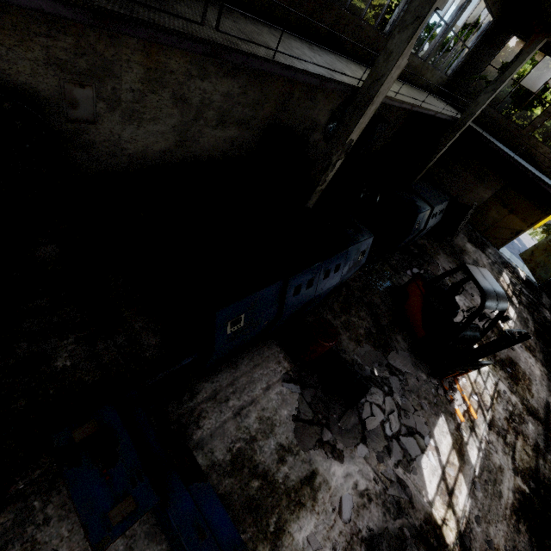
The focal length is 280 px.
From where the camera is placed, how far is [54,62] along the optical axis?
4855 millimetres

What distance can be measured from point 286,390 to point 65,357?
3.87m

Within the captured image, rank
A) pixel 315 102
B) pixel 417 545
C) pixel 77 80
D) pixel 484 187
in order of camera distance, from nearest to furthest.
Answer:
1. pixel 417 545
2. pixel 77 80
3. pixel 315 102
4. pixel 484 187

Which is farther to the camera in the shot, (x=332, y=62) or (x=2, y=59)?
(x=332, y=62)

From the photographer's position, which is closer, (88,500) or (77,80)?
(88,500)

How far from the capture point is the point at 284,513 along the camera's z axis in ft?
14.2

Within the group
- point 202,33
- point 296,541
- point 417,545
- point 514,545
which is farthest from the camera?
point 514,545

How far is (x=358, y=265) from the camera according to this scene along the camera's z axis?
24.6 ft

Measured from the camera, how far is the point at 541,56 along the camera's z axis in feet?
61.1

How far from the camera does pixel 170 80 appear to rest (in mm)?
6273

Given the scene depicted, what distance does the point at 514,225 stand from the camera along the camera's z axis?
52.3ft

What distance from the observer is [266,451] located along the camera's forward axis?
4746 millimetres

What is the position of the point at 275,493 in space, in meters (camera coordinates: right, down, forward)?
(0.01, 3.52, 4.44)

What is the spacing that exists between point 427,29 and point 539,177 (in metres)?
18.1

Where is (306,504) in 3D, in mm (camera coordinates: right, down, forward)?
(501, 3764, 4520)

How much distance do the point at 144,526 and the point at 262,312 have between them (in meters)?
3.27

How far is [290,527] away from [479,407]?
6.46m

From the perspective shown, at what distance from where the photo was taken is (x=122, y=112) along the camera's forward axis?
6.17 m

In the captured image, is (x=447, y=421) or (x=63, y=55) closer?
(x=63, y=55)

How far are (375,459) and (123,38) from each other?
9481 millimetres

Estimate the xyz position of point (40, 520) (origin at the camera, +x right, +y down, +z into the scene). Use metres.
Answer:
(-2.79, 2.92, 3.28)

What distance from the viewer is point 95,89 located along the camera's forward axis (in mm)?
5516

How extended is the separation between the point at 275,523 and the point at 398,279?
8.10 metres
